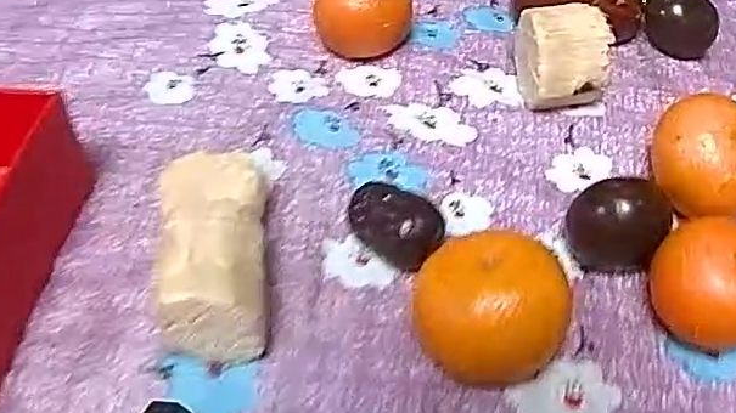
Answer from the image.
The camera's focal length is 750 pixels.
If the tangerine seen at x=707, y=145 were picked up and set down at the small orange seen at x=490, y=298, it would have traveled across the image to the left.
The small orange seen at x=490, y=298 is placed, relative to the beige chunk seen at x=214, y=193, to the right in this shot.
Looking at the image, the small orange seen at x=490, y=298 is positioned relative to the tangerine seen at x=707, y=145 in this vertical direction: down.
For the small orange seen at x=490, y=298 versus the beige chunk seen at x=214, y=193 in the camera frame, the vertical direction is down.
